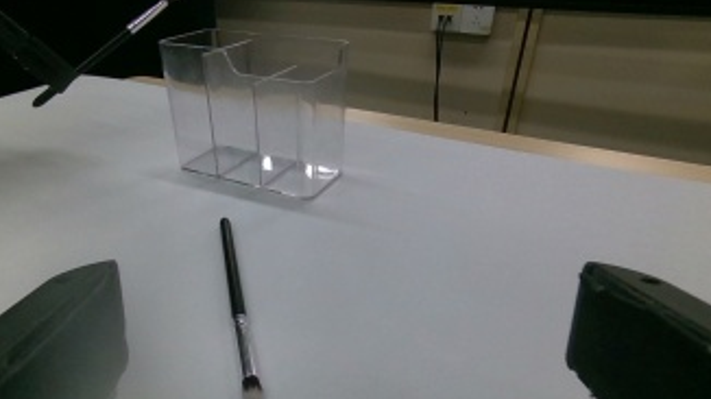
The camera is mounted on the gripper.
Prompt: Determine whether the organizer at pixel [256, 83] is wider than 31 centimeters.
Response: no

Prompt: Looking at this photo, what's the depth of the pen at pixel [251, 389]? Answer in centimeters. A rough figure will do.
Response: approx. 20 centimeters

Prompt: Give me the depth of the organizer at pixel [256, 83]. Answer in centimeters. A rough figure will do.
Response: approx. 31 centimeters

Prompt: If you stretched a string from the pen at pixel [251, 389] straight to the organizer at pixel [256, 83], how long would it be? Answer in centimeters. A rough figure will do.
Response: approx. 20 centimeters

